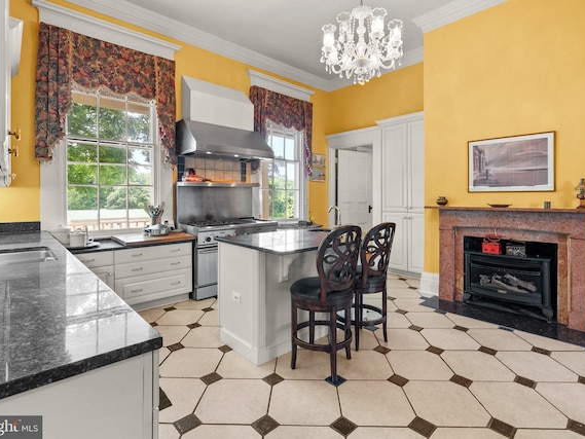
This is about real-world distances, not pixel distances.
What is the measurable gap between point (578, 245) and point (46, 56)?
544 cm

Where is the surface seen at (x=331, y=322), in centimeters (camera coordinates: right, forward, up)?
(26, 220, -69)

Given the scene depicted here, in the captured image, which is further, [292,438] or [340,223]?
[340,223]

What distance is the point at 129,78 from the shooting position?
12.7ft

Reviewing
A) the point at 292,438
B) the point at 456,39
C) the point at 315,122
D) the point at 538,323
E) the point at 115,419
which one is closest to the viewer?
the point at 115,419

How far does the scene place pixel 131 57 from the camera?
388 cm

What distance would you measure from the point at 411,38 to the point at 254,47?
7.45 feet

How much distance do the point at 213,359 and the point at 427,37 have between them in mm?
4369

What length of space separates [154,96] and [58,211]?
5.60ft

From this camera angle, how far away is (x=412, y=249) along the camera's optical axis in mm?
4880

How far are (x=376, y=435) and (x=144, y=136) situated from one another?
4020 mm

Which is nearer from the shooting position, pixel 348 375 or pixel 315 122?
pixel 348 375

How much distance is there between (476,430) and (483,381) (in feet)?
1.79

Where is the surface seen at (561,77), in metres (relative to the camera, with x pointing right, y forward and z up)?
(2.62, 3.14, 1.38)

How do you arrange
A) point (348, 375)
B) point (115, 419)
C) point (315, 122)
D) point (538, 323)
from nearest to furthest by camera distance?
point (115, 419)
point (348, 375)
point (538, 323)
point (315, 122)

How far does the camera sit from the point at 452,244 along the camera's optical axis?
151 inches

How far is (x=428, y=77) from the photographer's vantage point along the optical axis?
412cm

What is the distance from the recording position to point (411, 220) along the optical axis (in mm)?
4892

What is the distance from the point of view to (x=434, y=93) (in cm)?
406

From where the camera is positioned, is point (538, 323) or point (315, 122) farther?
point (315, 122)

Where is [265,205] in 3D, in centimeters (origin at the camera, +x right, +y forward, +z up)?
(-43, 542, 24)

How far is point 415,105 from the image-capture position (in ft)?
16.5

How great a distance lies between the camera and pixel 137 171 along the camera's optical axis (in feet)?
13.6
